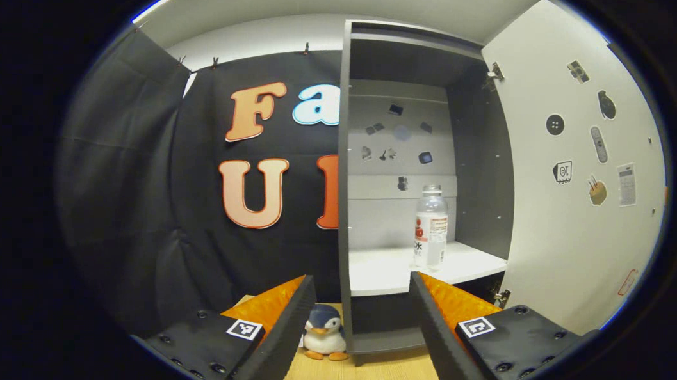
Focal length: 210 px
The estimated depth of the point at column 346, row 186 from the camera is 0.287 metres.
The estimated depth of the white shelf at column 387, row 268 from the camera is 0.404 metres.
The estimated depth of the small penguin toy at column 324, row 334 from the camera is 0.357 metres.
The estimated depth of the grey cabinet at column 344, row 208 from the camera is 0.286 metres.
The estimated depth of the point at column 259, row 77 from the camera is 0.804 metres.
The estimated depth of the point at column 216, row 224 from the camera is 0.764 metres.
